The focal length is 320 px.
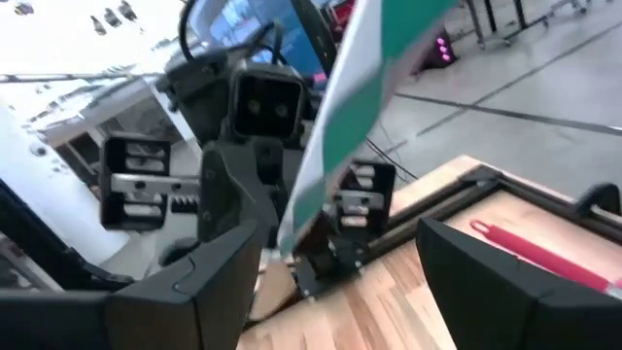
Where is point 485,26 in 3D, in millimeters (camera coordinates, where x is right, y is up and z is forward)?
(2455, 2104, 4391)

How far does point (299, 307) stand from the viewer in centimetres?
58.0

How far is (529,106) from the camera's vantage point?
254.5 cm

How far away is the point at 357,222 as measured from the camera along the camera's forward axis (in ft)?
0.754

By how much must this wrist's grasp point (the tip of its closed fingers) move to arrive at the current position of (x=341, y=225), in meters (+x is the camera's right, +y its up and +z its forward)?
(0.012, -0.017, 0.120)

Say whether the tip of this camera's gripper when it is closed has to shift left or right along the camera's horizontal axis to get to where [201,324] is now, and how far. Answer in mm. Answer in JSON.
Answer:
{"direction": "left", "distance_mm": 32}

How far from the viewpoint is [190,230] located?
0.961m

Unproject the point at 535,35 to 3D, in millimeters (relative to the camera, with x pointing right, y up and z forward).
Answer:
(2763, 1736, 3845)

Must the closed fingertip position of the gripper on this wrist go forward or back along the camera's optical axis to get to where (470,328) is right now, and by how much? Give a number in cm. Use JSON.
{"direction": "back", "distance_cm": 3.2}

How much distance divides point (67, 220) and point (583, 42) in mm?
5825

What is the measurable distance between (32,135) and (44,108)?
2.219 feet

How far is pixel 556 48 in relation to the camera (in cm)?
325.4

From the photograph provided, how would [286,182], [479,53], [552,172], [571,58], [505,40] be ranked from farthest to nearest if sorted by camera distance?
[479,53]
[505,40]
[571,58]
[552,172]
[286,182]

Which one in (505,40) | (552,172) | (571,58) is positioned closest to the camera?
(552,172)

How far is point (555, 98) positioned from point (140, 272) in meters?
4.027

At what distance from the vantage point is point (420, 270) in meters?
0.525

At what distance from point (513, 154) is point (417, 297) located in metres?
2.069

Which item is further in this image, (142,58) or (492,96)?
(142,58)

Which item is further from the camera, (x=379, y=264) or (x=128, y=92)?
(x=128, y=92)

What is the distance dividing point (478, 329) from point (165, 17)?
5.609m

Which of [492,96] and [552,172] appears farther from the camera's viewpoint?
[492,96]

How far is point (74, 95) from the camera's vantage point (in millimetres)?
4132

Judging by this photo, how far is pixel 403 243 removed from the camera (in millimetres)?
596

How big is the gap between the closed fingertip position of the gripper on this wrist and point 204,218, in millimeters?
101

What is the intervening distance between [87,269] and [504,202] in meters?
0.720

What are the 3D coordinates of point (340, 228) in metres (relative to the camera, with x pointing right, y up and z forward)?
(0.021, -0.038, 0.229)

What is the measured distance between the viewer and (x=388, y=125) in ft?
11.866
